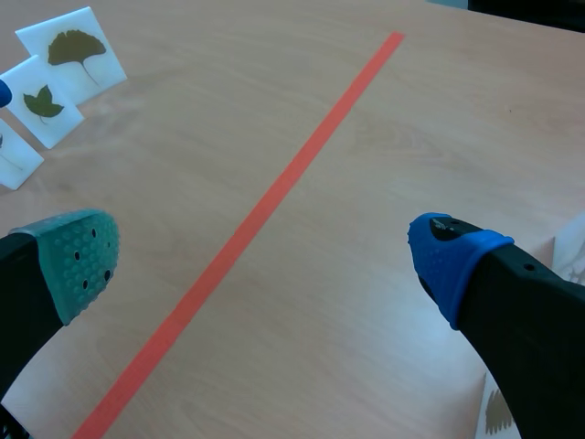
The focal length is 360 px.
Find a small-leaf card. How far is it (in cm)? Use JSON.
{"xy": [42, 102], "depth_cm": 42.9}
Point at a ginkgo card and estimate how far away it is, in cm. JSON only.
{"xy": [78, 46], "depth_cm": 44.7}
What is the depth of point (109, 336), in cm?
31.3
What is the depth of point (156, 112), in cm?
47.0
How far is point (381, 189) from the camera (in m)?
0.372
